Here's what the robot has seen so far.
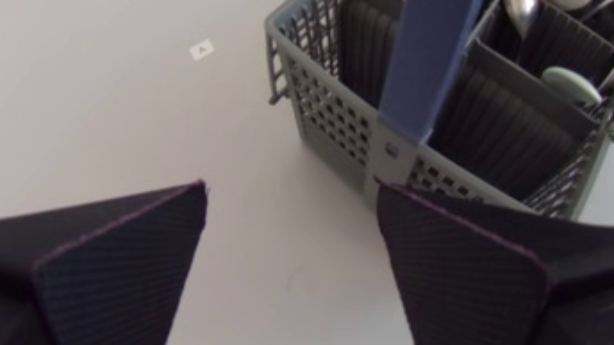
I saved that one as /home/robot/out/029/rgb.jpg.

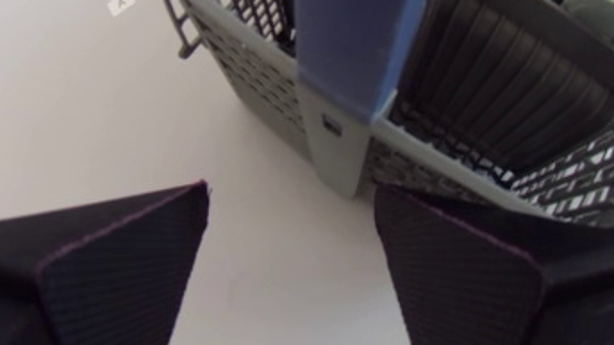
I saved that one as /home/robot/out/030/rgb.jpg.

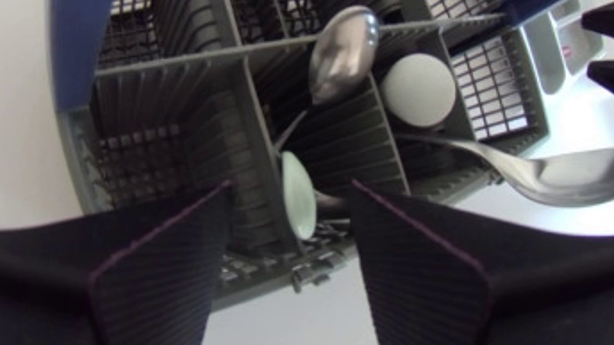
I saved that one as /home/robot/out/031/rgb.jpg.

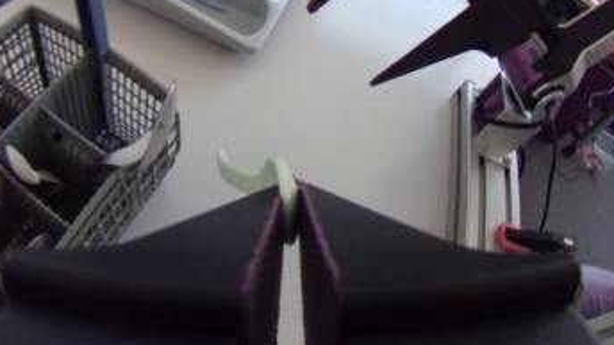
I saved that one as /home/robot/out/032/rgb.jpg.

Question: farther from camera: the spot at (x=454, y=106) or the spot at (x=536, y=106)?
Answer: The spot at (x=454, y=106).

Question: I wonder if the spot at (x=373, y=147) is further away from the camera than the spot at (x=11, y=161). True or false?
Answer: True.

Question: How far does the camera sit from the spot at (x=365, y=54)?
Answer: 50.9 cm.

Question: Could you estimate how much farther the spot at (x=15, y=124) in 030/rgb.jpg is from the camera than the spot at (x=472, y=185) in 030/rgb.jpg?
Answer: 12.7 cm.

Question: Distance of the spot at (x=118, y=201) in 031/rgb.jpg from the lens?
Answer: 20.3 cm.

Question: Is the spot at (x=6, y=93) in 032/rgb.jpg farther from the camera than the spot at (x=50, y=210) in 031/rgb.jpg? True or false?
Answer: True.

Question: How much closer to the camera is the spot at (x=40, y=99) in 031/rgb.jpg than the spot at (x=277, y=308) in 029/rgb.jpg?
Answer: 4.4 cm.

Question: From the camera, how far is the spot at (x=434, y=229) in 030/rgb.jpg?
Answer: 7.7 cm.

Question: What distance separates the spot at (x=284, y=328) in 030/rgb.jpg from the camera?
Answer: 18.4 cm.

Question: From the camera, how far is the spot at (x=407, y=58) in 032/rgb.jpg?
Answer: 19.0 cm.

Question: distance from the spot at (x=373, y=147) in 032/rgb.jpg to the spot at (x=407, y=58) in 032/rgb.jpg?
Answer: 25.6 cm.

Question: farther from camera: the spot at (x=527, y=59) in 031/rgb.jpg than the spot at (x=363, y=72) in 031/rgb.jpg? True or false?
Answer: True.

